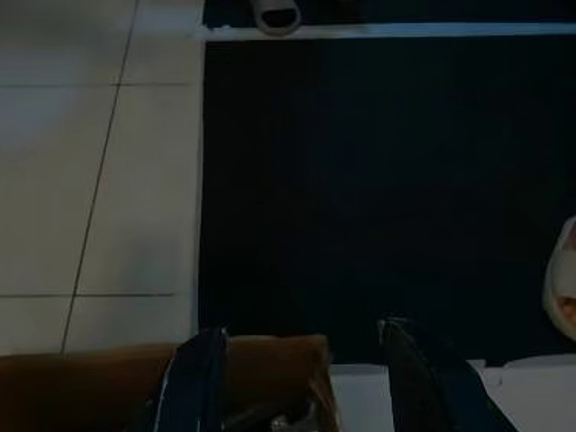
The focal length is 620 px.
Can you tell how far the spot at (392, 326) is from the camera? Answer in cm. 10.5 cm.
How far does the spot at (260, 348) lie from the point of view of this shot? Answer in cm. 70.6 cm.
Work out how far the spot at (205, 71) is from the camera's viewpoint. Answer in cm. 134.9 cm.
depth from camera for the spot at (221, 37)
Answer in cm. 143.8 cm.
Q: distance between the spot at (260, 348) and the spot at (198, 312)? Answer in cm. 25.3 cm.
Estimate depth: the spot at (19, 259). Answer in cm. 99.7 cm.
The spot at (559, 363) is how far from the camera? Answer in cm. 90.4 cm.
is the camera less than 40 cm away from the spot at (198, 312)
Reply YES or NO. NO.
